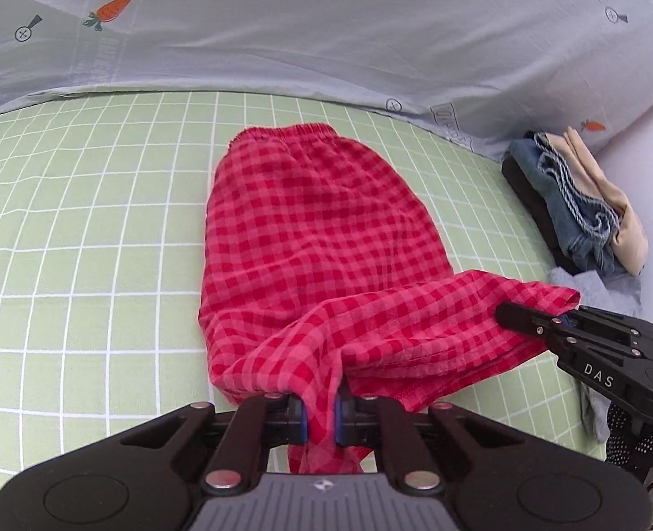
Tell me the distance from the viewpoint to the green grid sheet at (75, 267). It's about 8.6 inches away.
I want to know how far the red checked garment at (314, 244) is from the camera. Maybe 10.5 inches.
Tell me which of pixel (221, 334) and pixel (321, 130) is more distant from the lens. Pixel (321, 130) is the farther one.
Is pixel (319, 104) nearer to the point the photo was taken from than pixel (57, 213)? no
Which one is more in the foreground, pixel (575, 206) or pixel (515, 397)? I'd say pixel (515, 397).
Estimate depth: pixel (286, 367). 5.0 inches.
